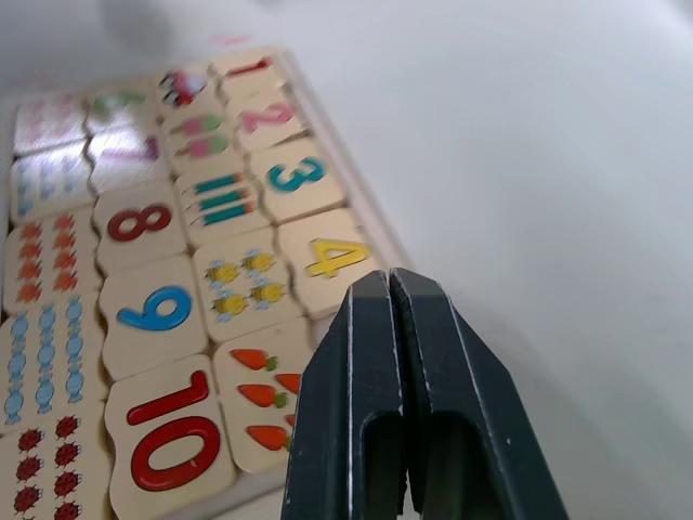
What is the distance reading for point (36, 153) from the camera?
16.6 centimetres

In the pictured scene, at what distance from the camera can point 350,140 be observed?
173 mm

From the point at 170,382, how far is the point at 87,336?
31 mm

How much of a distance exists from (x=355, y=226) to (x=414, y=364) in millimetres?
82

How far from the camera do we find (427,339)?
0.229 feet

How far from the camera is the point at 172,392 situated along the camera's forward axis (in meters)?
0.11

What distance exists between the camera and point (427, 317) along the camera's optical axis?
7.5cm

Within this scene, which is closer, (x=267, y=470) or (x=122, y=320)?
(x=267, y=470)

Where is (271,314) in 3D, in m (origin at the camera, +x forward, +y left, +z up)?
(0.124, 0.022, -0.016)

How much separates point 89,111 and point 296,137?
0.09m

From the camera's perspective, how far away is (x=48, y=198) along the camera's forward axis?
0.15 metres

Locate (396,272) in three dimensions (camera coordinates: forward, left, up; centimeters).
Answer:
(10.2, -1.2, -0.3)

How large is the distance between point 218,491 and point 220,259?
0.07 m

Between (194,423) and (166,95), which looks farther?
(166,95)

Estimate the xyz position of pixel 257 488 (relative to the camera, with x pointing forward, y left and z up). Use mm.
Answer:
(99, 21, -54)

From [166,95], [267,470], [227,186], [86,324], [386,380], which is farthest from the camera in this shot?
[166,95]

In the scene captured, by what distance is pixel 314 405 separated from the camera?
0.202 feet

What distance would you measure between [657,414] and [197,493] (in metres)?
0.12

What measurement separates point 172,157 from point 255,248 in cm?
5.7

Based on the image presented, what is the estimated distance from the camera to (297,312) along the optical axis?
0.12m

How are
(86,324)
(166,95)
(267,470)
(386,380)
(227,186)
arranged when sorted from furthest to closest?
(166,95)
(227,186)
(86,324)
(267,470)
(386,380)

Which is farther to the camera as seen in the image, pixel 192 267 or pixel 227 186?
pixel 227 186

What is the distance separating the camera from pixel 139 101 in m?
0.18
